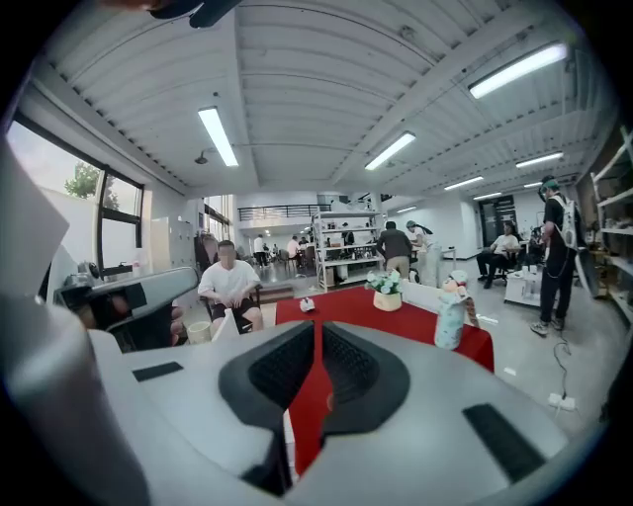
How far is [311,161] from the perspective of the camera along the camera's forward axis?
288.4 cm

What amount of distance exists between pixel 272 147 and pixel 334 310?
274.3 cm

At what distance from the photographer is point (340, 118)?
5.600 ft

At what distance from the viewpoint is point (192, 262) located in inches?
101.31

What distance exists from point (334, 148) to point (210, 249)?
394.4 cm

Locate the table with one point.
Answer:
(396,320)

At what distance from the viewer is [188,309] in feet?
6.977

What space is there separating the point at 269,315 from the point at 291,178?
3210mm

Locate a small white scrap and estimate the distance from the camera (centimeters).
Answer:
(308, 304), 67.5 centimeters

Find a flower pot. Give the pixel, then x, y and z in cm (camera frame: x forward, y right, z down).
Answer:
(387, 294), at (59.7, 30.0, 19.4)

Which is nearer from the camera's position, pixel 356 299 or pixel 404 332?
pixel 404 332

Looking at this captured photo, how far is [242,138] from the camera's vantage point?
1674mm

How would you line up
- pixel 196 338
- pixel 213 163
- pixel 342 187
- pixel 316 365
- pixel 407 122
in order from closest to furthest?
pixel 316 365 < pixel 196 338 < pixel 407 122 < pixel 213 163 < pixel 342 187

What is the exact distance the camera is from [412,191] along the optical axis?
453.2 centimetres

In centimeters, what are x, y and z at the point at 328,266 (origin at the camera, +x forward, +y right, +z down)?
(355.7, 26.3, 41.3)

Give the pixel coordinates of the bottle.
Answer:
(451, 316)

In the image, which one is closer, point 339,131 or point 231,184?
point 339,131

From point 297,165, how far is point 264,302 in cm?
303.5

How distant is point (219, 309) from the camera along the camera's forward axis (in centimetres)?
132.4

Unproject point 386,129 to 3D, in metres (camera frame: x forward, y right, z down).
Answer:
(1.692, 0.982, -1.719)

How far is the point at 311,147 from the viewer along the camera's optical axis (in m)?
2.406
